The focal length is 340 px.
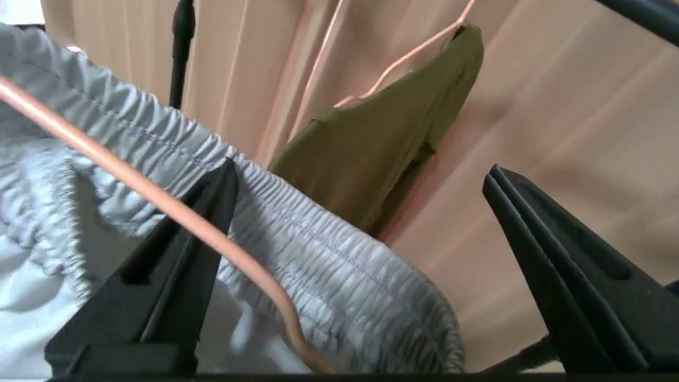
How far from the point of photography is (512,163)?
527 millimetres

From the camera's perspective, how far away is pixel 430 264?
752mm

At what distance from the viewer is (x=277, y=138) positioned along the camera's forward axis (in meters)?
0.853
